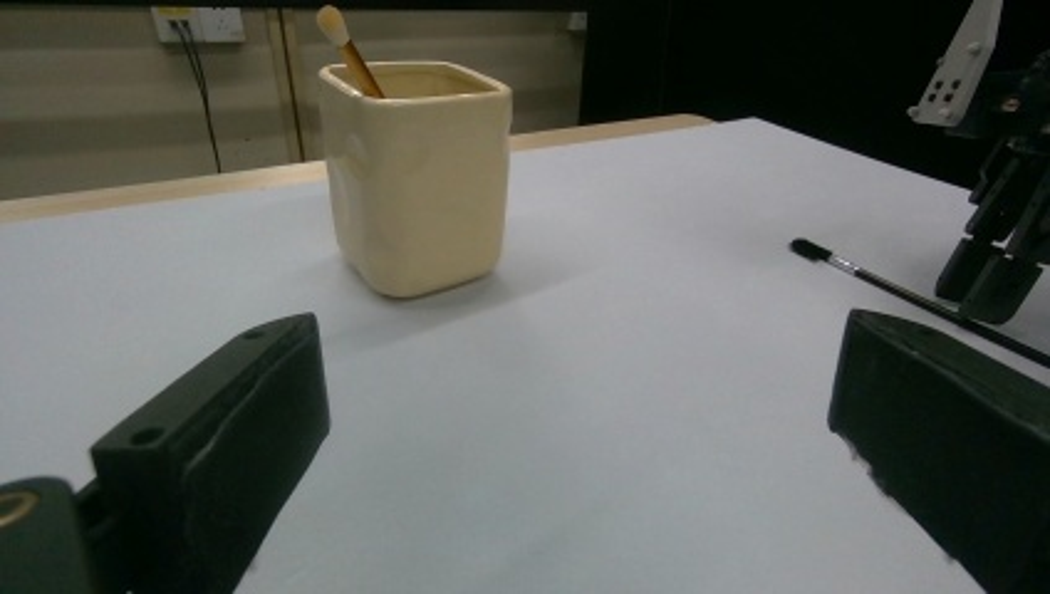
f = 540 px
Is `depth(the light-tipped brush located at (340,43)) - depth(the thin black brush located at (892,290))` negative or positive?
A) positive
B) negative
B
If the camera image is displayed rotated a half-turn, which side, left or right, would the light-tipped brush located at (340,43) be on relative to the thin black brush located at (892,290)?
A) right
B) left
A
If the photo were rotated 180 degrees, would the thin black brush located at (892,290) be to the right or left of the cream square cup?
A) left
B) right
A
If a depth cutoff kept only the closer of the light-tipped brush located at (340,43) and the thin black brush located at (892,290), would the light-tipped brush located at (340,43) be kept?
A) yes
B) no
A
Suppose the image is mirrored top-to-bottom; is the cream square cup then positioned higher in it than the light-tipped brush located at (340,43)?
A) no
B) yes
B
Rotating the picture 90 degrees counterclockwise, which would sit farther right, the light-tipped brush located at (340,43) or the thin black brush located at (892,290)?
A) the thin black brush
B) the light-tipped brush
A
